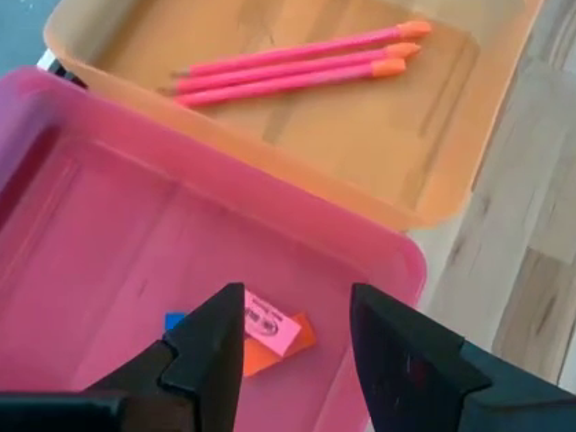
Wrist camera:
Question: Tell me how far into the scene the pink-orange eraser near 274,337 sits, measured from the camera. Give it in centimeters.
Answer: about 25.4 cm

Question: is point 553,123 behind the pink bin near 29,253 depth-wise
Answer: yes

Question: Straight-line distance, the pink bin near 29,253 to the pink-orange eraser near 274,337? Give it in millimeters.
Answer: about 168 mm

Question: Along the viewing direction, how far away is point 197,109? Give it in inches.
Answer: about 12.2 in

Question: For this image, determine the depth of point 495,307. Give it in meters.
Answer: about 0.284 m

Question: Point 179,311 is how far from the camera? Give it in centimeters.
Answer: about 27.3 cm

